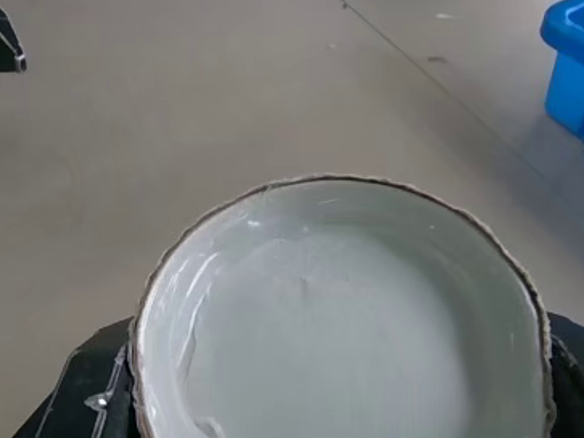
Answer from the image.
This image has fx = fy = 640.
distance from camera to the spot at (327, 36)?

16.9 inches

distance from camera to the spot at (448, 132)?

14.6 inches

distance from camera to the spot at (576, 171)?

13.8 inches

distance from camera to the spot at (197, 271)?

3.3 inches

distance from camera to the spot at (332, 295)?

3.2 inches

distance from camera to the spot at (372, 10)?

17.7 inches

